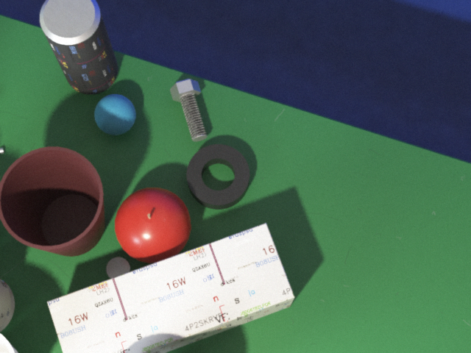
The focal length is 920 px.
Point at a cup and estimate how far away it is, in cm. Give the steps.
Pixel: (53, 201)
Edges: (52, 146), (52, 252)
Size in the image = 252 - 146 = 106 px
Actual size ≈ 9.2 cm
Depth = focal length * actual size / size in the image = 920 * 9.2 / 106 = 79.8 cm
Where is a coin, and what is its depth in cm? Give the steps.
Pixel: (117, 267)
Edges: (106, 270), (128, 262)
Size in the image = sqrt((128 - 106)^2 + (270 - 262)^2) = 23 px
Actual size ≈ 2.1 cm
Depth = focal length * actual size / size in the image = 920 * 2.1 / 23 = 84.0 cm
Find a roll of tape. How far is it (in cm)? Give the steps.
Pixel: (213, 158)
Edges: (218, 144), (218, 209)
Size in the image = 209 - 144 = 65 px
Actual size ≈ 6.3 cm
Depth = focal length * actual size / size in the image = 920 * 6.3 / 65 = 89.2 cm
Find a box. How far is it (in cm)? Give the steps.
Pixel: (176, 298)
Edges: (60, 343), (281, 264)
Size in the image = sqrt((281 - 60)^2 + (343 - 264)^2) = 235 px
Actual size ≈ 20.2 cm
Depth = focal length * actual size / size in the image = 920 * 20.2 / 235 = 79.1 cm
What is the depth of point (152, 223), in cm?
81.8
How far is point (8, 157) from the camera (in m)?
0.902
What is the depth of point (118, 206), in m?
0.889
